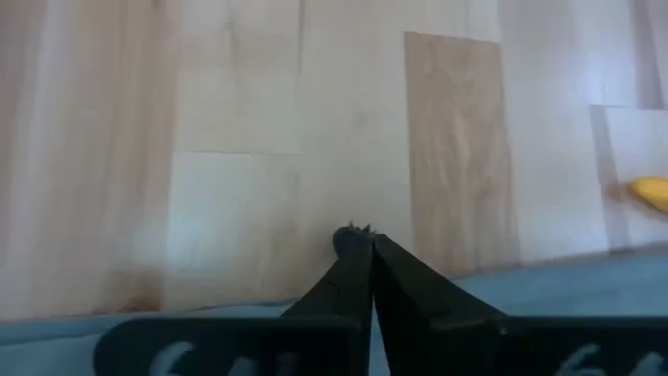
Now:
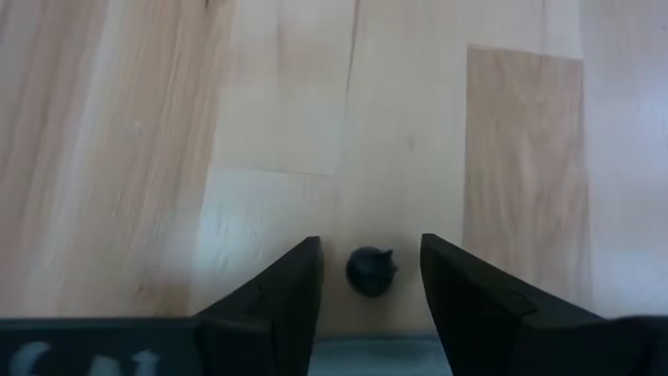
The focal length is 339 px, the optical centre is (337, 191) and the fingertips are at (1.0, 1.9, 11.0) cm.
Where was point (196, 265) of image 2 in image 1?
[170, 253]
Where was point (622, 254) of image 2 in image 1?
[540, 207]
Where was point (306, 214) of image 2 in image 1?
[272, 193]
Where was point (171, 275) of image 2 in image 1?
[145, 264]
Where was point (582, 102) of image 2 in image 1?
[502, 79]
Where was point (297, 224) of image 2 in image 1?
[264, 203]
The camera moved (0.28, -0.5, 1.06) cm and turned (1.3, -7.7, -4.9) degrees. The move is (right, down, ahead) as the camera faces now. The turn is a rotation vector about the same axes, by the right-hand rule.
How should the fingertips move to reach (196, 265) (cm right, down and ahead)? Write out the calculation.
Match in image 1: (170, 253)
Lens distortion: small
With the camera's turn undone = (170, 253) rotated by (-1.3, 7.7, 4.9) degrees = (218, 245)
Parallax in x = 218 − 196 = 22 px
Pixels from centre = 218 − 337 = -119 px
Depth = (focal length × move right − pixels from centre × move ahead) ÷ parallax = (339 × 0.28 − (-119) × 1.06) ÷ 22 = (94.92 − (-126.14)) ÷ 22 = 221.06 ÷ 22 = 10.0 cm
Right of the camera = (x − centre x) × depth ÷ focal length = (196 − 337) × 10.0 ÷ 339 = -4.2 cm
Down from the camera = (y − centre y) × depth ÷ focal length = (265 − 191) × 10.0 ÷ 339 = 2.2 cm
From the fingertips = (right, down, depth) − fingertips = (-4.2, 2.2, 10.0) − (1.0, 1.9, 11.0) = (-5.2, 0.3, -1.0) cm
Between the fingers? no
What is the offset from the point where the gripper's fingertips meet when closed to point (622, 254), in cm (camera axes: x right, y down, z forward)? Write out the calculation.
Match in image 1: (540, 207)
Lens distortion: small
With the camera's turn undone = (540, 207) rotated by (-1.3, 7.7, 4.9) degrees = (605, 238)
Parallax in x = 605 − 622 = -17 px
Pixels from centre = 605 − 337 = 268 px
Depth = (focal length × move right − pixels from centre × move ahead) ÷ parallax = (339 × 0.28 − 268 × 1.06) ÷ (-17) = (94.92 − 284.08) ÷ (-17) = -189.16 ÷ (-17) = 11.1 cm
Right of the camera ≈ 9.5 cm
Down from the camera ≈ 2.1 cm
From the fingertips = (right, down, depth) − fingertips = (9.5, 2.1, 11.1) − (1.0, 1.9, 11.0) = (8.5, 0.2, 0.1) cm
Between the fingers? no
